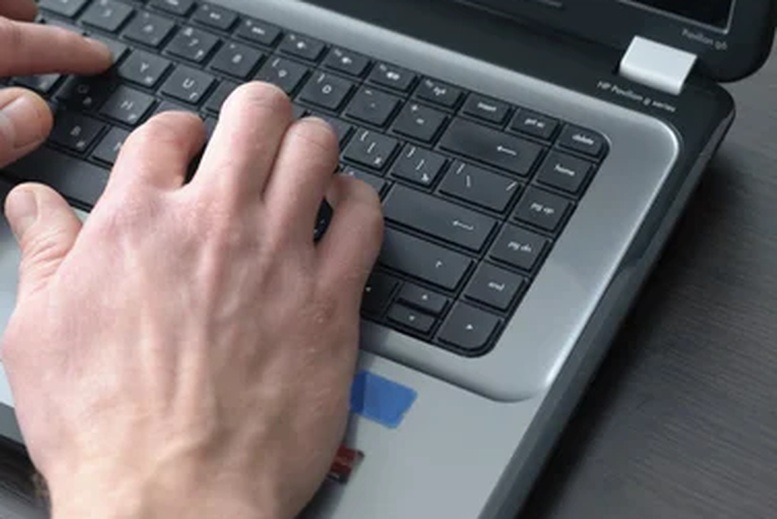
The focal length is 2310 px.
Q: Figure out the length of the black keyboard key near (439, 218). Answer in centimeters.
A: 4.1 cm
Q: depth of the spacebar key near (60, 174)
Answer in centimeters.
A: 90.5 cm
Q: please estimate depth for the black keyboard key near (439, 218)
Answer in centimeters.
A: 87.2 cm
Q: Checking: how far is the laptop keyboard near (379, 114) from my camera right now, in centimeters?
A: 91.1 cm
